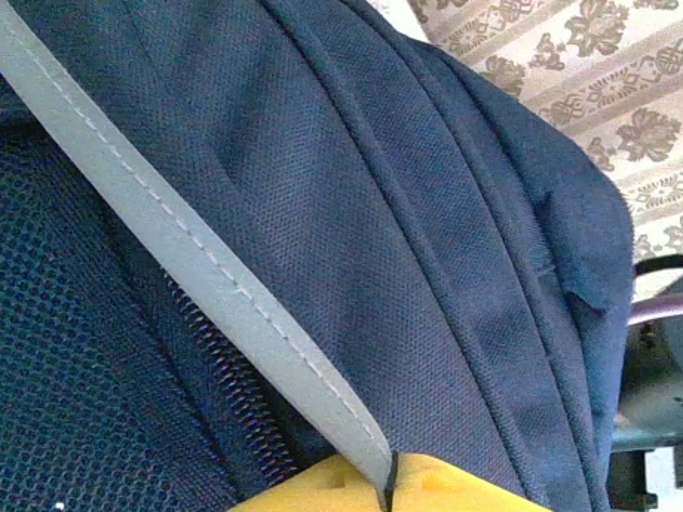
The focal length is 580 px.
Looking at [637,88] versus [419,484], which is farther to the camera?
[637,88]

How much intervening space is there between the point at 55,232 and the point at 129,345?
0.080ft

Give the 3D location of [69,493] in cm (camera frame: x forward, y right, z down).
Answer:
(10.3, -4.8, 4.2)

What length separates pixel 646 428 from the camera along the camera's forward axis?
0.781 ft

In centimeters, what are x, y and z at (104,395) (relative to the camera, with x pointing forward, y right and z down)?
(10.6, -4.2, 2.5)

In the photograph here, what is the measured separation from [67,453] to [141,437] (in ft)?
0.043

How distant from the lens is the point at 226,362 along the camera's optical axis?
0.100 meters

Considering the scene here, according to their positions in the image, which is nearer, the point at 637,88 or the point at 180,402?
the point at 180,402

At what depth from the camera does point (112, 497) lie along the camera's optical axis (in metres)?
0.104

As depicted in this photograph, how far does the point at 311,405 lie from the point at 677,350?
0.588ft

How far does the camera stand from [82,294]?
0.106 m

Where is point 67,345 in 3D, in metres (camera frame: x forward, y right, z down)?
(0.106, -0.049, 0.016)

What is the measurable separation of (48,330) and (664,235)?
29.83 inches

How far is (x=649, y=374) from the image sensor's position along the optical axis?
0.215 m

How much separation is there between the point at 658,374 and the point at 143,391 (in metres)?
0.190

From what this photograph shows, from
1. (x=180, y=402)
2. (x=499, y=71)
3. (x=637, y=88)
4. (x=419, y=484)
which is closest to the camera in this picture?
(x=419, y=484)

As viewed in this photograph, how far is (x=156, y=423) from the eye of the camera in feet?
0.339

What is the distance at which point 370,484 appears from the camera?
0.078 metres

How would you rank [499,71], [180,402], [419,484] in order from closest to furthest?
[419,484], [180,402], [499,71]

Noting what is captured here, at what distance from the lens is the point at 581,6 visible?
0.648 m

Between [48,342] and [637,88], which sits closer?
[48,342]

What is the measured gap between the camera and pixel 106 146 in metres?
0.083
